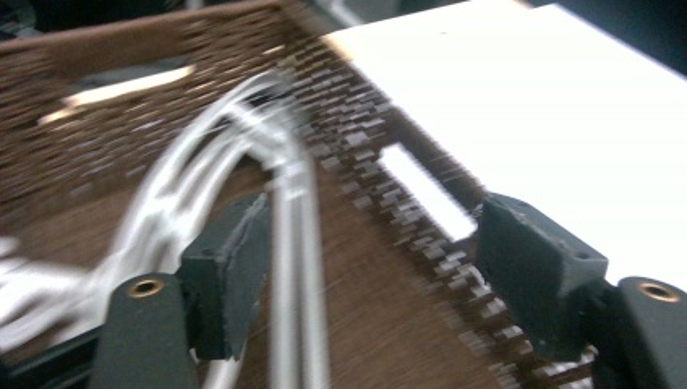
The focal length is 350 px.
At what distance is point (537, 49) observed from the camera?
1.797ft

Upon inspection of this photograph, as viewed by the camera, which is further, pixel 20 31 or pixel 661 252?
pixel 20 31

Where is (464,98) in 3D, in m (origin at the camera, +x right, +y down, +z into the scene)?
(0.153, -0.123, 0.445)

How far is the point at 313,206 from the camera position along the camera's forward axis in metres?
0.30

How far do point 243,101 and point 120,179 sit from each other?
0.12m

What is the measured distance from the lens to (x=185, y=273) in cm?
6.8

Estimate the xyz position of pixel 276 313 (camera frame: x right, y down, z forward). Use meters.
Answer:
(-0.046, 0.081, 0.240)

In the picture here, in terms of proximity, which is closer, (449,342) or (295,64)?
(449,342)

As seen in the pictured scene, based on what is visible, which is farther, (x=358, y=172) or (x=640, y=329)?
(x=358, y=172)

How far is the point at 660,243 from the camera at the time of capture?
13.53 inches

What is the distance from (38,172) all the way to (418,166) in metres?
0.27

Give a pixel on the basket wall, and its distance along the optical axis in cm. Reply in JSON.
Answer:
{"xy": [381, 195], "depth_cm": 27.5}

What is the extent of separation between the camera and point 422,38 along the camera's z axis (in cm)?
54.0

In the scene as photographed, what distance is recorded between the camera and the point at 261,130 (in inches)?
12.06

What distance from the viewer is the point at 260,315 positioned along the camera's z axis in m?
0.24

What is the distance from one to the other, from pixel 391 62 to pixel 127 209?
1.179ft

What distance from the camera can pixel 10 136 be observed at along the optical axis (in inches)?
9.04

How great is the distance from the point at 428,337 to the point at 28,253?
0.29m

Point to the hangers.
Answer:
(287, 243)
